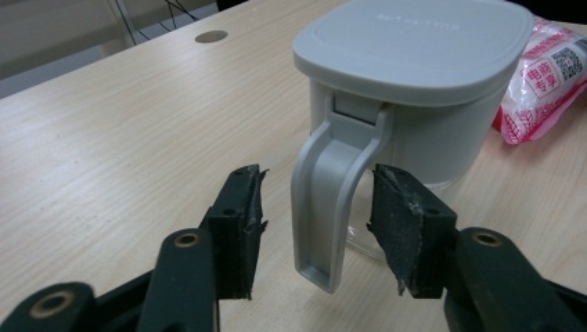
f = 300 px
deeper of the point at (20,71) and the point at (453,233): the point at (20,71)
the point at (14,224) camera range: 8.1 in
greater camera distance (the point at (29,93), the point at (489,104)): the point at (29,93)
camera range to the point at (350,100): 3.9 in
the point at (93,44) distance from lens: 55.0 in
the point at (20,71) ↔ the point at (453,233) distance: 68.0 in
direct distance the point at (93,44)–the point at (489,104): 68.2 in
